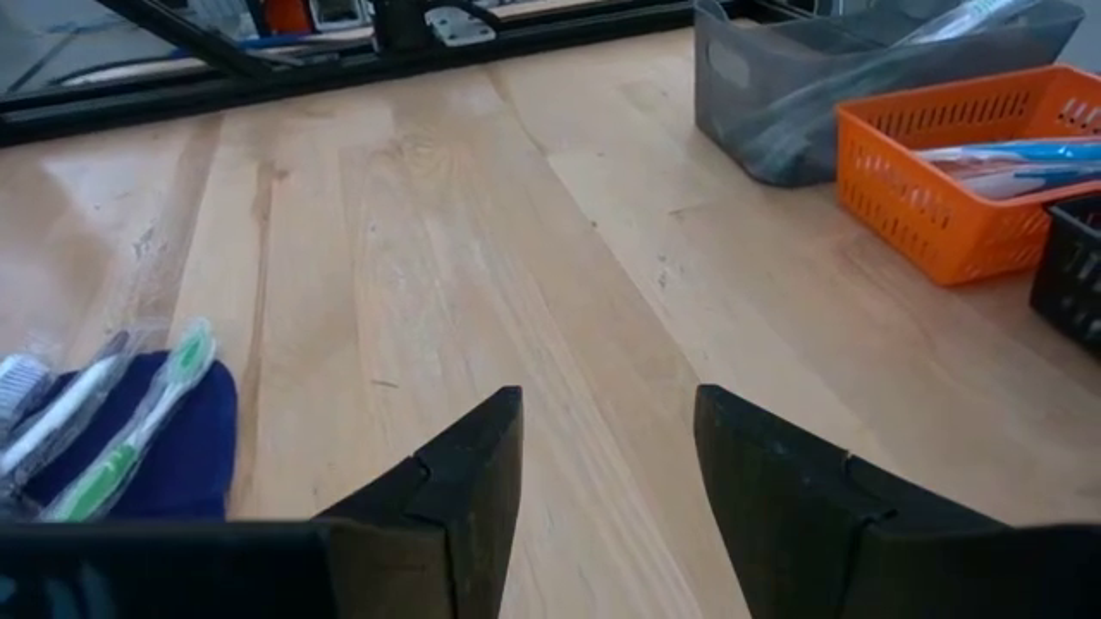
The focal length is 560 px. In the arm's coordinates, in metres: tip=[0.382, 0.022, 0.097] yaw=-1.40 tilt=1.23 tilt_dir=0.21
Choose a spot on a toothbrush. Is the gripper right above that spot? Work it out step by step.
Toothbrush: pixel (90, 496)
Where the gripper would land: (619, 614)
Gap right in the picture: about -0.181 m
Gap up in the picture: about 0.034 m
Picture right, in the arm's axes = (cos(yaw), sin(yaw)) = (cos(-1.40), sin(-1.40)) = (0.170, -0.985)
Picture up, in the arm's axes = (-sin(yaw), cos(yaw)) = (0.985, 0.170)
Move = gap right * picture right + gap up * picture up = -0.181 * (0.170, -0.985) + 0.034 * (0.985, 0.170) = (0.003, 0.184) m
New position = tip + move = (0.382, 0.022) + (0.003, 0.184) = (0.385, 0.206) m
Length of the move = sqrt(0.003^2 + 0.184^2) = 0.184 m
Lined up (within 0.02 m)? 0.184 >= 0.02, so no
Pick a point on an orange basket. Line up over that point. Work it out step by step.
Orange basket: pixel (972, 238)
Where the gripper would land: (619, 614)
Gap right in the picture: about 0.169 m
Gap up in the picture: about 0.135 m
Picture right, in the arm's axes = (cos(yaw), sin(yaw)) = (cos(-1.40), sin(-1.40)) = (0.170, -0.985)
Picture up, in the arm's axes = (-sin(yaw), cos(yaw)) = (0.985, 0.170)
Move = gap right * picture right + gap up * picture up = 0.169 * (0.170, -0.985) + 0.135 * (0.985, 0.170) = (0.162, -0.144) m
New position = tip + move = (0.382, 0.022) + (0.162, -0.144) = (0.544, -0.122) m
Length of the move = sqrt(0.162^2 + (-0.144)^2) = 0.217 m
Lined up already (within 0.02 m)? 0.217 >= 0.02, so no
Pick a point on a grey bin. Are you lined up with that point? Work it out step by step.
Grey bin: pixel (759, 61)
Where the gripper would land: (619, 614)
Gap right in the picture: about 0.107 m
Gap up in the picture: about 0.268 m
Picture right, in the arm's axes = (cos(yaw), sin(yaw)) = (cos(-1.40), sin(-1.40)) = (0.170, -0.985)
Picture up, in the arm's axes = (-sin(yaw), cos(yaw)) = (0.985, 0.170)
Move = gap right * picture right + gap up * picture up = 0.107 * (0.170, -0.985) + 0.268 * (0.985, 0.170) = (0.282, -0.060) m
New position = tip + move = (0.382, 0.022) + (0.282, -0.060) = (0.664, -0.038) m
Length of the move = sqrt(0.282^2 + (-0.060)^2) = 0.288 m
Lined up (within 0.02 m)? 0.288 >= 0.02, so no
